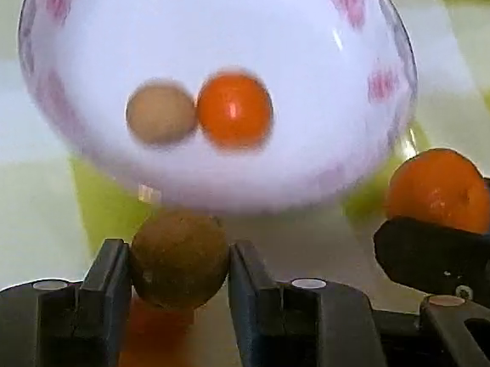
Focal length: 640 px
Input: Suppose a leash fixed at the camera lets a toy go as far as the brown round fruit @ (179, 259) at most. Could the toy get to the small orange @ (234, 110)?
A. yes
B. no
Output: B
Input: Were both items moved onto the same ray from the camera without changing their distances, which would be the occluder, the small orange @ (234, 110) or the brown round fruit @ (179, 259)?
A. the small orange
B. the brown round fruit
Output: B
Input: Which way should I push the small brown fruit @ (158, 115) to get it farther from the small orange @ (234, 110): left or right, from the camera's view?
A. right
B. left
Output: B
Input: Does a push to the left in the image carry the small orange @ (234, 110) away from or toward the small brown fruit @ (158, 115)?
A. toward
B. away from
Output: A
